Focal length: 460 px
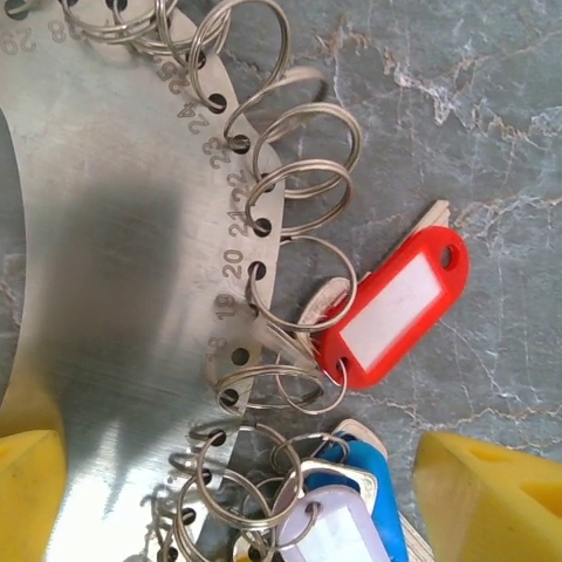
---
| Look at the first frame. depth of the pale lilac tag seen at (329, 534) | 102 mm. |
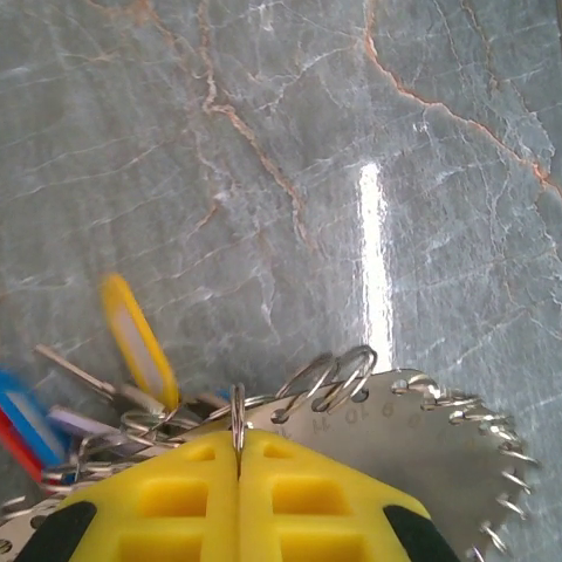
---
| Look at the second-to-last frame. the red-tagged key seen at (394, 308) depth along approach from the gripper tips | 28 mm. |
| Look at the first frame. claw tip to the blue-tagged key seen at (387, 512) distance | 46 mm. |
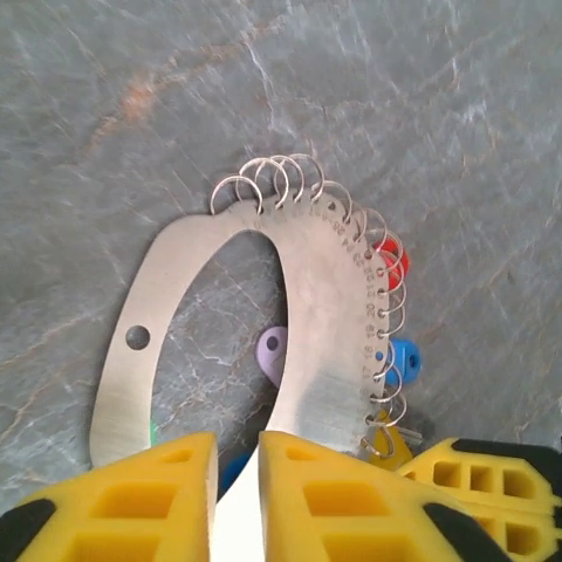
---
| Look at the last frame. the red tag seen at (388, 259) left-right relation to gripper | Right. |
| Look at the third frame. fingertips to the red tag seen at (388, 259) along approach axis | 143 mm. |
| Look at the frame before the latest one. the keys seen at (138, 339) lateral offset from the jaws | 33 mm left. |
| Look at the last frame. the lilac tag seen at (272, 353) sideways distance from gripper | 15 mm right. |
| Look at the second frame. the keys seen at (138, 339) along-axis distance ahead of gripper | 61 mm. |
